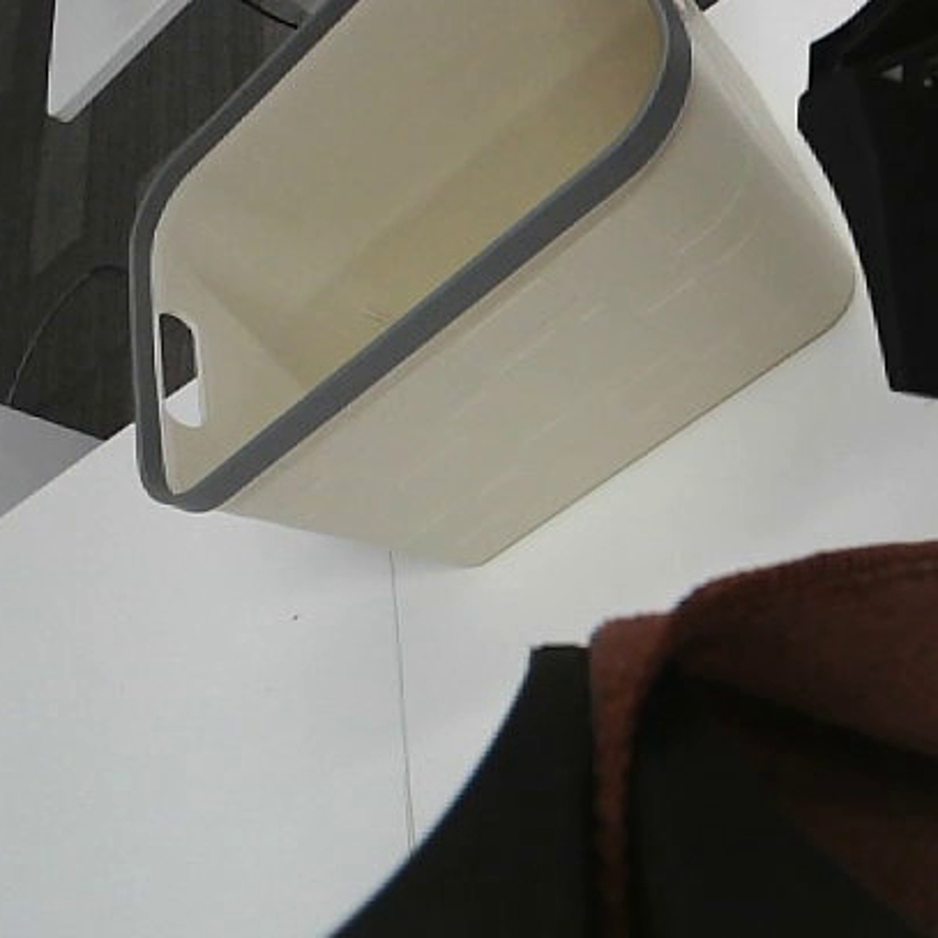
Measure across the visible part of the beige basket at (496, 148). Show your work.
True span ≈ 31.8 cm
Edges: (286, 47), (587, 489)
Apparent span = √((587 - 286)² + (489 - 47)²) = 535 px
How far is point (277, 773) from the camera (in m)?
0.77
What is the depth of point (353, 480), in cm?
59.6
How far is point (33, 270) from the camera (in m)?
3.38
